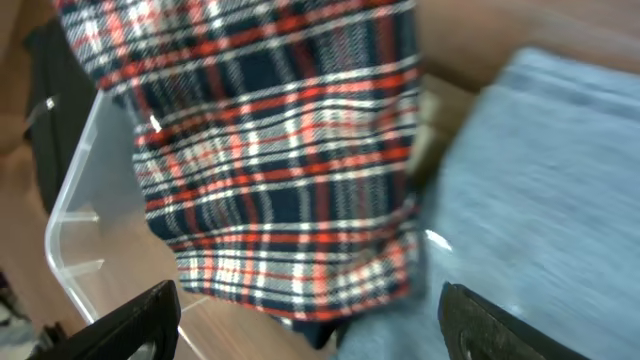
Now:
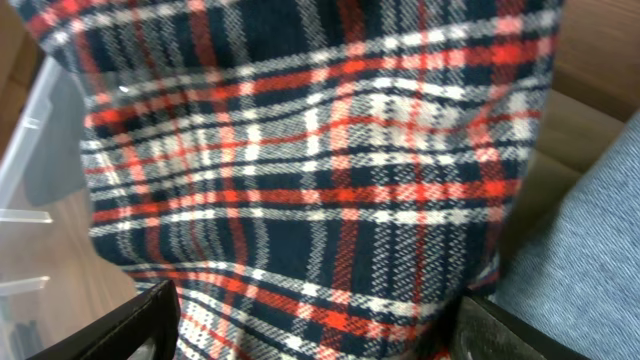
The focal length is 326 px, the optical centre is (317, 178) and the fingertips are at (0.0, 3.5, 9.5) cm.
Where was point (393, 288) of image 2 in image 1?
[350, 213]
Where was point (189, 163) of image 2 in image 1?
[211, 161]
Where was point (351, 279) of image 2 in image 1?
[326, 214]
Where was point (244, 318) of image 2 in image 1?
[264, 254]
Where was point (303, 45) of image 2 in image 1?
[279, 80]
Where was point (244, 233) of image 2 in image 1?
[254, 202]
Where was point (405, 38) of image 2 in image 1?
[337, 75]
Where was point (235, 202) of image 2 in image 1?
[246, 183]
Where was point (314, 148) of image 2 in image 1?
[294, 143]
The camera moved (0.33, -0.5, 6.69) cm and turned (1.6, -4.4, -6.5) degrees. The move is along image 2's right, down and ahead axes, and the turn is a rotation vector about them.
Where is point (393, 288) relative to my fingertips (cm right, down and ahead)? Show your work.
In image 1: (350, 213)
Lens distortion: small
Corrected for the turn = (350, 213) rotated by (-1.6, 4.4, 6.5) degrees = (371, 228)
Parallax in y = 228 - 288 = -60 px
Pixels from centre = 228 - 178 = 50 px
Depth = (focal length * move down - pixels from centre * move ahead) / parallax = (326 * (-0.5) - 50 * 6.69) / (-60) = (-163 - 334.5) / (-60) = -497.5 / (-60) = 8.3 cm
Right of the camera = (x - centre x) * depth / focal length = (393 - 317) * 8.3 / 326 = 1.9 cm
Down from the camera = (y - centre y) * depth / focal length = (288 - 178) * 8.3 / 326 = 2.8 cm
Offset = (right, down, depth) - fingertips = (1.9, 2.8, 8.3) - (0.0, 3.5, 9.5) = (1.9, -0.7, -1.2) cm
Between the fingers? maybe
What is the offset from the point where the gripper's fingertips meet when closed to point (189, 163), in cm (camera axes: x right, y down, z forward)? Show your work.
In image 1: (211, 161)
Lens distortion: small
Corrected for the turn = (211, 161) rotated by (-1.6, 4.4, 6.5) degrees = (240, 160)
Parallax in x = 240 - 189 = 51 px
Pixels from centre = 240 - 317 = -77 px
Depth = (focal length * move right - pixels from centre * move ahead) / parallax = (326 * 0.33 - (-77) * 6.69) / 51 = (107.58 - (-515.13)) / 51 = 622.71 / 51 = 12.2 cm
Right of the camera = (x - centre x) * depth / focal length = (189 - 317) * 12.2 / 326 = -4.8 cm
Down from the camera = (y - centre y) * depth / focal length = (163 - 178) * 12.2 / 326 = -0.6 cm
Offset = (right, down, depth) - fingertips = (-4.8, -0.6, 12.2) - (0.0, 3.5, 9.5) = (-4.8, -4.1, 2.7) cm
Between the fingers? no
